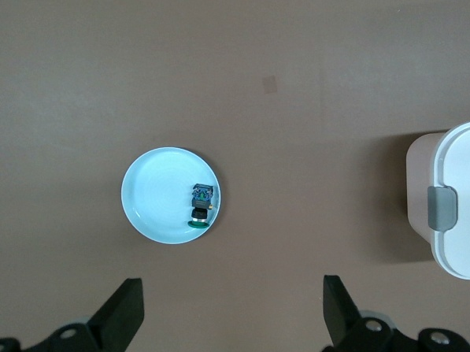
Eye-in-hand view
Question: distance from fingertips to the box at (464, 198)? Measure in centimeters. No need to be exact. Answer in a sentence.
Answer: From the end effector fingertips to the box at (464, 198) it is 42 centimetres.

Question: What is the projected distance from the fingertips to the blue plate at (172, 195) along the approach direction? Measure in centimeters. No need to be exact. Answer in a sentence.
Answer: The fingertips would draw even with the blue plate at (172, 195) after a forward move of 42 centimetres.

